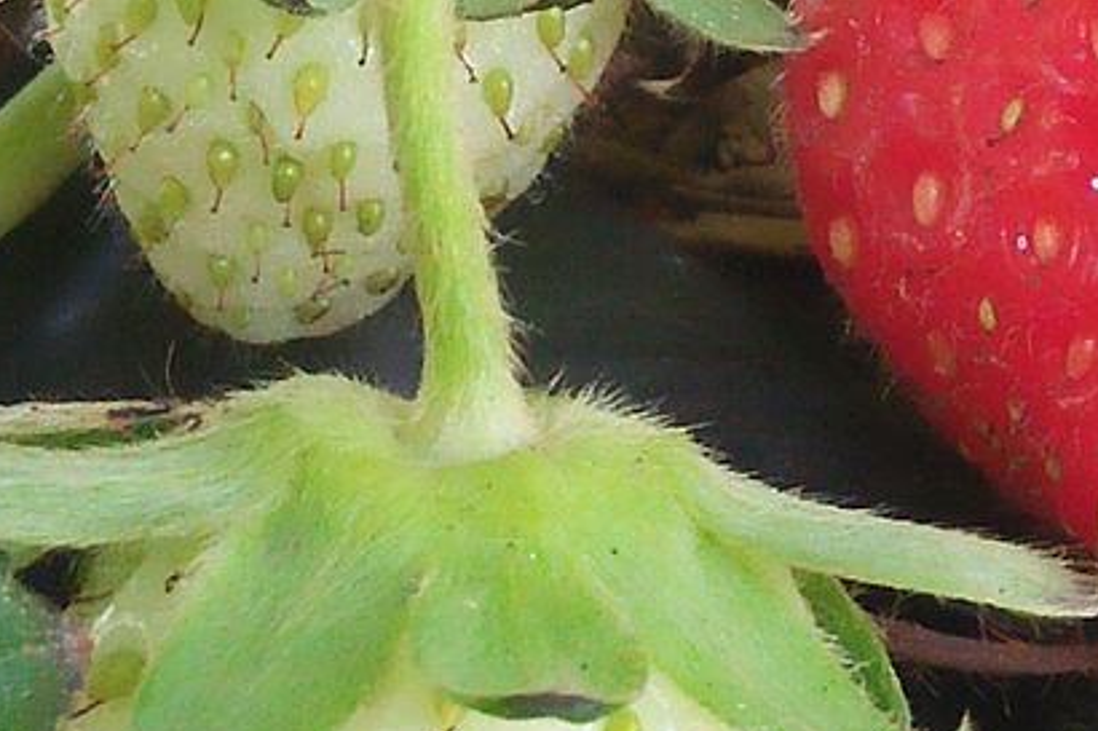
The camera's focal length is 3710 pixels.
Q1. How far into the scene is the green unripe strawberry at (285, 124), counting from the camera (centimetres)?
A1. 13.2 cm

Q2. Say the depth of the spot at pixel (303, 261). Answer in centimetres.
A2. 13.5 cm

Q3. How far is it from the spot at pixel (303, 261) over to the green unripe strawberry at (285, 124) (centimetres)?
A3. 0.6 cm

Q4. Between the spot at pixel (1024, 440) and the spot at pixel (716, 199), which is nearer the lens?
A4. The spot at pixel (1024, 440)

